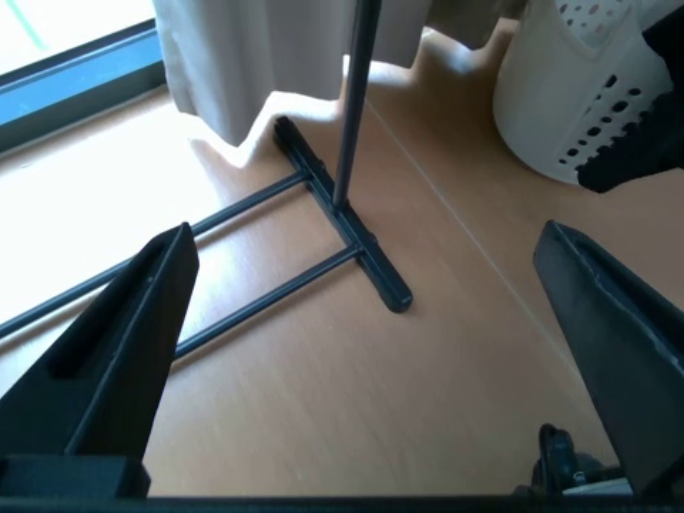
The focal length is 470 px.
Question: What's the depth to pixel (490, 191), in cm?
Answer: 85.3

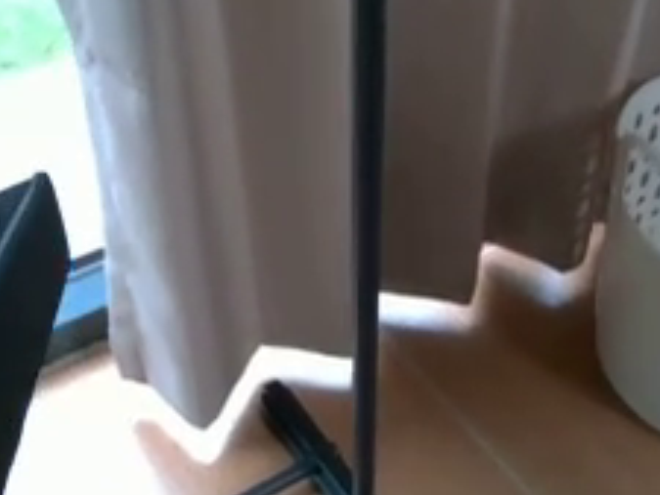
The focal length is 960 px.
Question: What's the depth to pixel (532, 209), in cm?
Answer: 122.7

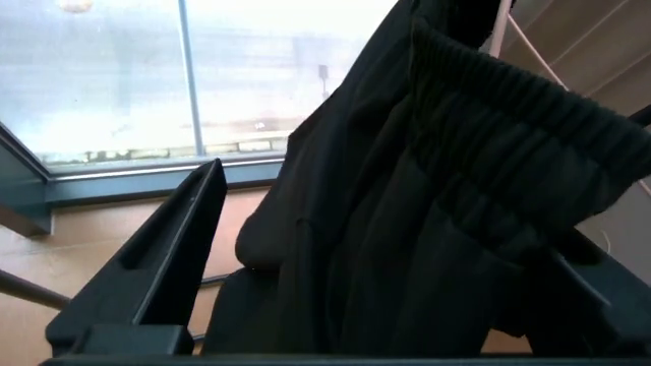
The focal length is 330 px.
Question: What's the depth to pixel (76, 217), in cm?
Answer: 103.7

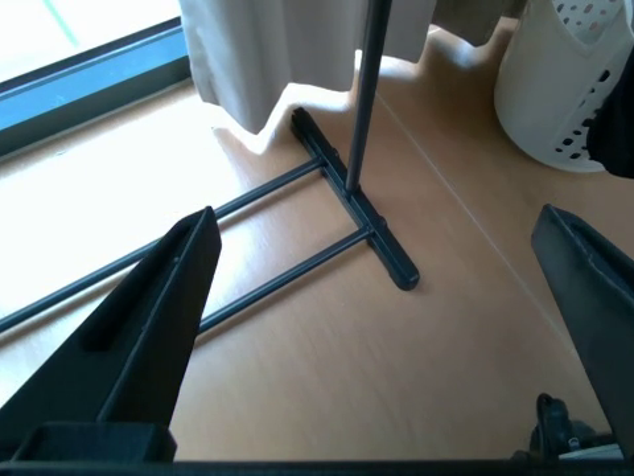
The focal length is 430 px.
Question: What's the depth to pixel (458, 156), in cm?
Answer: 84.3

